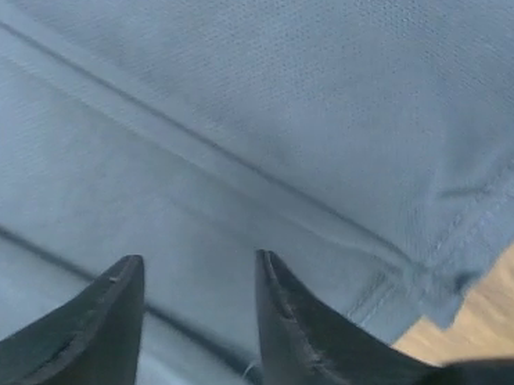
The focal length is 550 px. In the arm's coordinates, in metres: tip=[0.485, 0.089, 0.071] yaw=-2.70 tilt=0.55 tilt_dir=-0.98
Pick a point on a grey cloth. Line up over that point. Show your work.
Grey cloth: at (53, 65)
Spot straight below the gripper: (212, 215)
Offset right in the image ≈ -0.049 m
Offset up in the image ≈ 0.050 m
Image right, in the arm's axes = (cos(yaw), sin(yaw)) = (cos(-2.70), sin(-2.70)) = (-0.904, -0.427)
Image up, in the arm's axes = (-sin(yaw), cos(yaw)) = (0.427, -0.904)
Move = offset right × image right + offset up × image up = -0.049 × (-0.904, -0.427) + 0.050 × (0.427, -0.904) = (0.066, -0.024) m
New position = tip + move = (0.485, 0.089) + (0.066, -0.024) = (0.551, 0.065) m
Distance to move = √(0.066² + (-0.024)²) = 0.070 m
Lined up to begin with (within 0.02 m)? 0.070 ≥ 0.02, so no
